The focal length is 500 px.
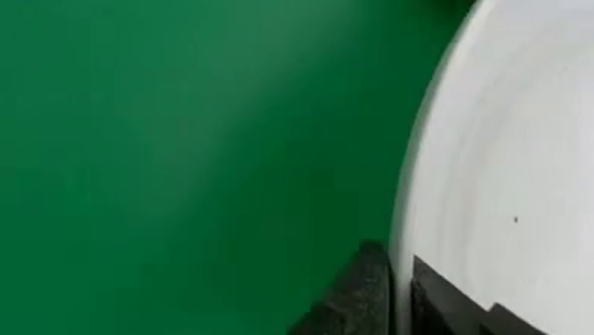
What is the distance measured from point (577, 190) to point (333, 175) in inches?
3.29

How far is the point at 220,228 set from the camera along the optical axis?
0.170 metres

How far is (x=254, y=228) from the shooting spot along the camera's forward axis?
0.174 metres

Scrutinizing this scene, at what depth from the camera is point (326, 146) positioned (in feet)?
0.614

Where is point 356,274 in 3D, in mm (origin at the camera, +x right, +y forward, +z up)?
(10, 86, -19)

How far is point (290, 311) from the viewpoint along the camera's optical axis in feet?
0.576

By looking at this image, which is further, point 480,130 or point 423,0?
point 423,0

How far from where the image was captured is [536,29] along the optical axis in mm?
127

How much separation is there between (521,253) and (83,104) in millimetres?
138

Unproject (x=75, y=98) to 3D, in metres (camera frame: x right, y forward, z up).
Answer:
(-0.068, 0.158, 0.021)

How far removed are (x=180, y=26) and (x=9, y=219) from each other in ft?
0.261

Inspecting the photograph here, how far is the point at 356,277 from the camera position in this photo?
84 millimetres

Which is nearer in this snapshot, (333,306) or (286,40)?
(333,306)

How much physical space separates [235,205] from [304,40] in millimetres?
67

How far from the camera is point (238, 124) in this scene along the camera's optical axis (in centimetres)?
17.6

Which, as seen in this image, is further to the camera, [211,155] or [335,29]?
[335,29]

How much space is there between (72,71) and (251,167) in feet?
0.208

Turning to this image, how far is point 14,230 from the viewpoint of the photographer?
149mm

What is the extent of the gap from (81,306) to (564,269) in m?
0.145

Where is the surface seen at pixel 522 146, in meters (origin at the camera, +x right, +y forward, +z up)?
(0.063, 0.134, 0.006)

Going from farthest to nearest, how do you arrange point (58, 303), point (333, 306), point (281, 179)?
point (281, 179), point (58, 303), point (333, 306)

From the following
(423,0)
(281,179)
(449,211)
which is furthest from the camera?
(423,0)

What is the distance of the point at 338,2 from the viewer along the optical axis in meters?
0.195
